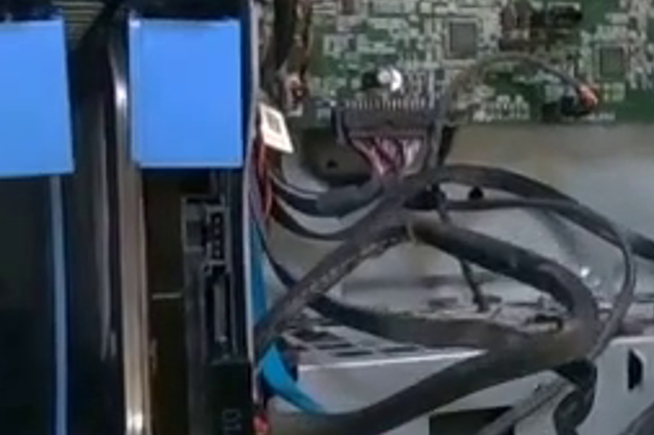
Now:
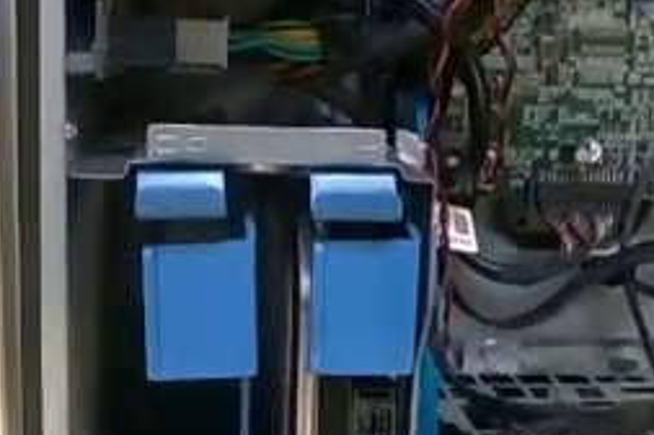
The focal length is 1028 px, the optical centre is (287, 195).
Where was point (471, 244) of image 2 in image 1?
[285, 146]
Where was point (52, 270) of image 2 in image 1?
out of view
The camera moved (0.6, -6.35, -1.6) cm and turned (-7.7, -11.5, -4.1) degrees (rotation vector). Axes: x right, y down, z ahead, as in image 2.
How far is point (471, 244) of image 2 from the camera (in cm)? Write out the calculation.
In image 1: (285, 146)
Lens distortion: small
With the camera's turn undone = (285, 146) rotated by (7.7, 11.5, 4.1) degrees = (505, 11)
Shift in y = 11 - 244 = -233 px
Pixels from centre = 11 - 195 = -184 px
Depth = (focal length · move down - pixels from centre · move ahead) / shift = (1028 · (-6.35) - (-184) · (-1.6)) / (-233) = (-6527.8 - 294.4) / (-233) = -6822.2 / (-233) = 29.3 cm
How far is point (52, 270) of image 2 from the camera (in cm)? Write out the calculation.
In image 1: out of view, so can't triangulate
Estimated depth ≈ 17.7 cm
